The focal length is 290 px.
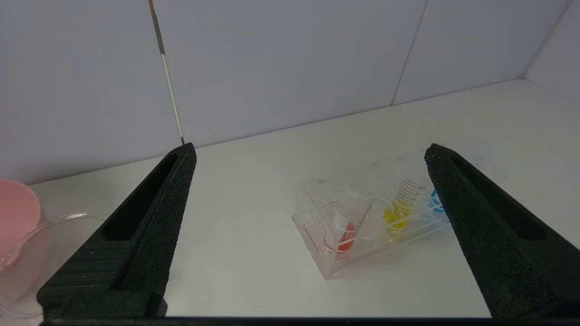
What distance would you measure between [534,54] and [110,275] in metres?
0.90

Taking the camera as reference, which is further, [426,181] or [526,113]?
[526,113]

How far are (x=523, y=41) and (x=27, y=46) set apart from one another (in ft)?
2.81

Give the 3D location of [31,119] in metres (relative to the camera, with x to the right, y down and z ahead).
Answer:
(-0.294, -0.047, 0.333)

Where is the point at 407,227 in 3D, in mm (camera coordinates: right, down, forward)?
(149, 83, 362)

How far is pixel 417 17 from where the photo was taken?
1.537 ft

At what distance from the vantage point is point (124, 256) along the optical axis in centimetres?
6.7

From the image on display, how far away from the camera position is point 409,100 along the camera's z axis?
1.968 feet

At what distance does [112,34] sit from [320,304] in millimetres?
362

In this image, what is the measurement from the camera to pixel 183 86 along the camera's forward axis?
0.39 m

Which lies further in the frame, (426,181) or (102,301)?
(426,181)

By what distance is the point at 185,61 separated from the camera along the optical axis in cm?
36.5

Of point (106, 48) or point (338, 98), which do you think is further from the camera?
point (338, 98)

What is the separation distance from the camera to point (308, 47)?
424 mm

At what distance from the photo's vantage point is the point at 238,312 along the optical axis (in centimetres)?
29.1

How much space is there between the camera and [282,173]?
0.43m

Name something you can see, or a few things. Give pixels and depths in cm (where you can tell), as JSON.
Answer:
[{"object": "pink bowl", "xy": [16, 212], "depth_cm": 30.7}, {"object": "beaker", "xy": [26, 253]}]

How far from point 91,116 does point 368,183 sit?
354 millimetres
